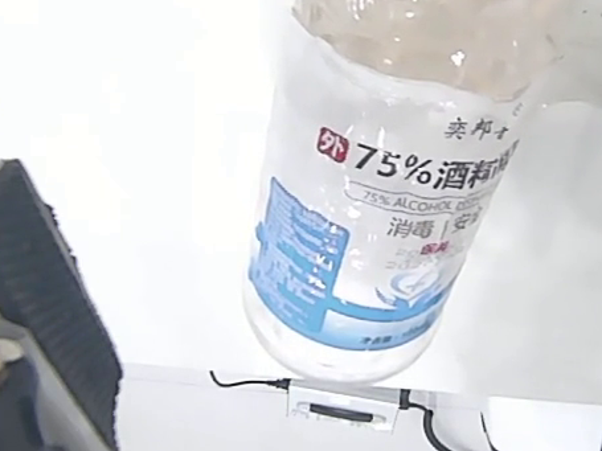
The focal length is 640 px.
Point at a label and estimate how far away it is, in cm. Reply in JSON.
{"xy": [381, 175], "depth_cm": 14.1}
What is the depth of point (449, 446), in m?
1.492
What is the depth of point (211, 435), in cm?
163.3
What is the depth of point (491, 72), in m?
0.131
